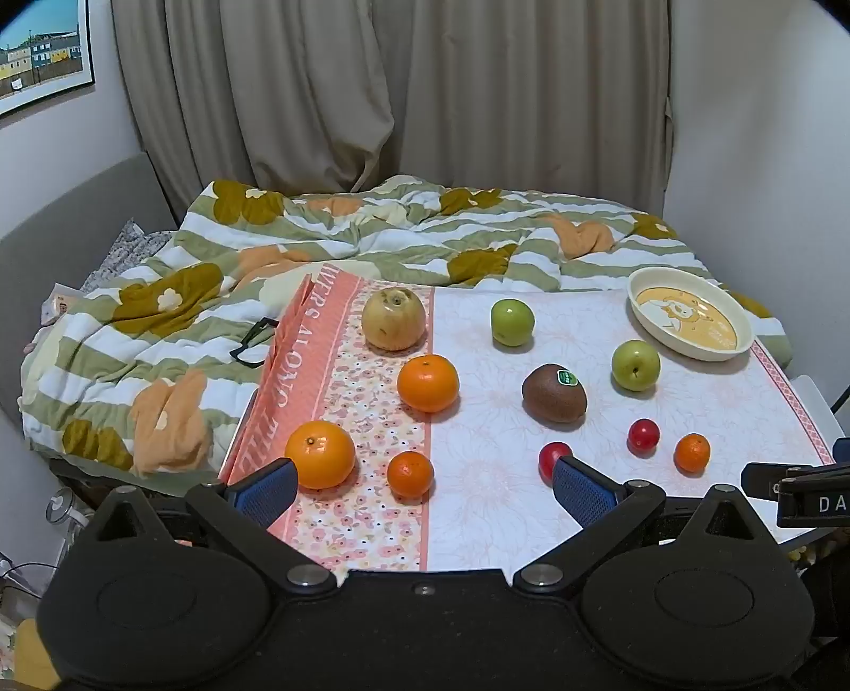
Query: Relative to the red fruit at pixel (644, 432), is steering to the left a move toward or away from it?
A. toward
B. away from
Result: B
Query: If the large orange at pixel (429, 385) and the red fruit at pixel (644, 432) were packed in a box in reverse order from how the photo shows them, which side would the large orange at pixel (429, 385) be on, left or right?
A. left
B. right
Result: B
